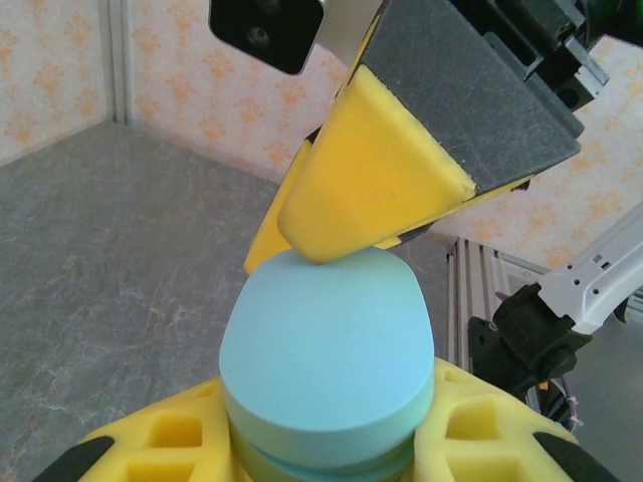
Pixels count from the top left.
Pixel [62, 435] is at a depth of 34.4 cm.
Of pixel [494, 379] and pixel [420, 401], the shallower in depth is pixel [420, 401].
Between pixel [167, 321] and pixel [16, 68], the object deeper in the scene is pixel [16, 68].
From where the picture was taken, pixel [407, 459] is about 6.4 cm away.
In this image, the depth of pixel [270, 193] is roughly 71.9 cm.
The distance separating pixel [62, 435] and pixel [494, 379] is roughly 46.3 cm.
